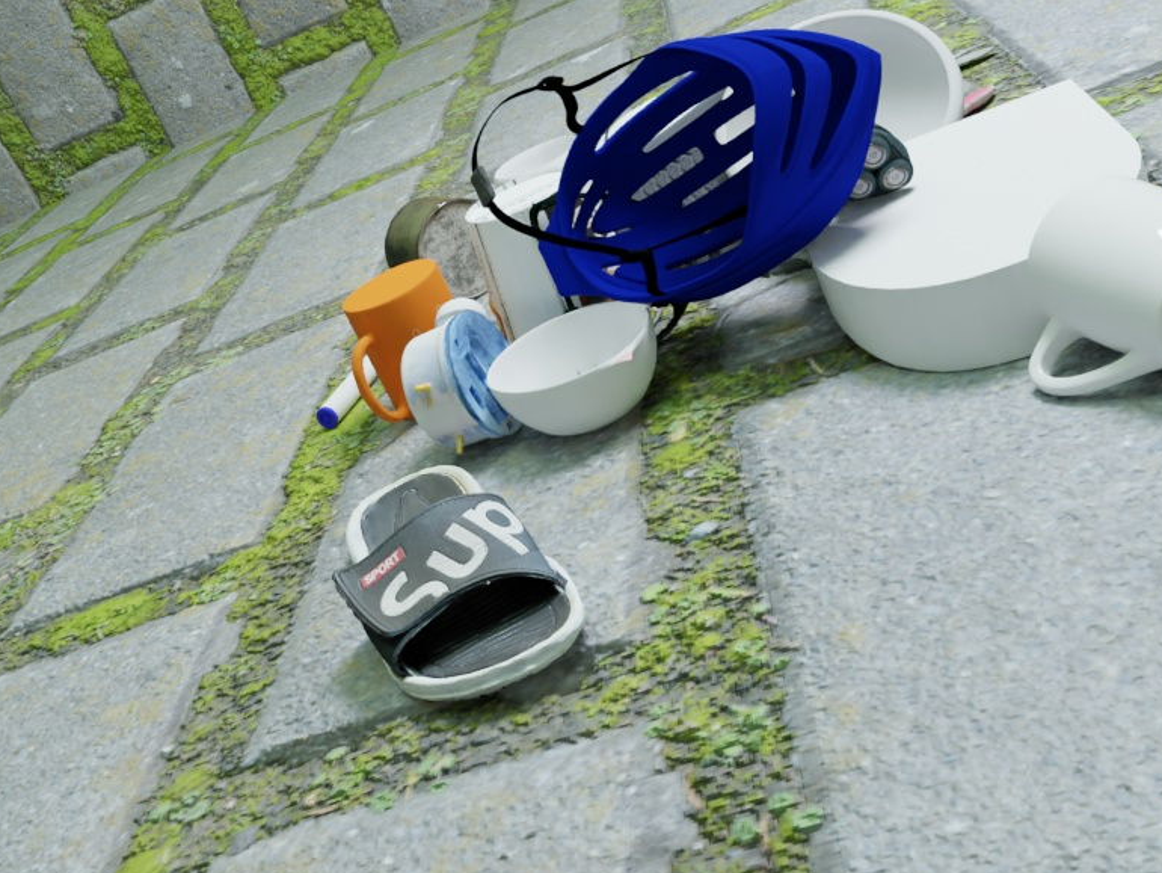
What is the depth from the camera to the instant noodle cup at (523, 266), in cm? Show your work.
Opposite edges: (510, 186), (551, 320)
True span parallel to the image plane ≈ 10.2 cm
Span in the image = √((551 - 510)² + (320 - 186)²) = 140 px
Focal length ≈ 1380 px
Distance = focal length · true span / span in the image = 1380 · 10.2 / 140 = 100.5 cm
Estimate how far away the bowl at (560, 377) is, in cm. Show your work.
Opposite edges: (487, 372), (654, 372)
True span parallel to the image plane ≈ 10.8 cm
Span in the image = 654 - 487 = 167 px
Distance = focal length · true span / span in the image = 1380 · 10.8 / 167 = 89.2 cm
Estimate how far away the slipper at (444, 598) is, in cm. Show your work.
Opposite edges: (389, 484), (517, 681)
True span parallel to the image plane ≈ 13.1 cm
Span in the image = √((517 - 389)² + (681 - 484)²) = 235 px
Distance = focal length · true span / span in the image = 1380 · 13.1 / 235 = 76.9 cm
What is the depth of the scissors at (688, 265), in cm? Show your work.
Opposite edges: (504, 220), (820, 231)
True span parallel to the image plane ≈ 21.8 cm
Span in the image = √((820 - 504)² + (231 - 220)²) = 316 px
Distance = focal length · true span / span in the image = 1380 · 21.8 / 316 = 95.2 cm
